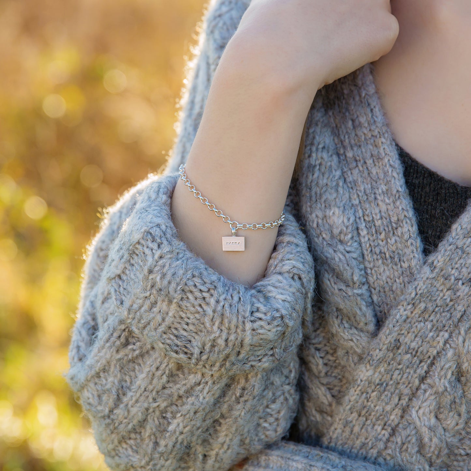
I'd like the distance from the camera to the sweater cuff at pixel (207, 294).
A: 399 mm
B: 183 mm
-> A
How far back from the lens is point (280, 242)?
A: 862 mm
B: 435 mm
-> B
the depth at the silver chain bracelet?
A: 902 mm
B: 420 mm
-> B
Is the gap between the camera and point (263, 15) smaller than 800 mm?
A: No
B: Yes
-> B
distance camera point (434, 298)
A: 264 mm
B: 102 mm
C: 164 mm
D: 426 mm
-> D
Tell me the distance from the camera to point (226, 352).
A: 229 mm
B: 401 mm
-> B
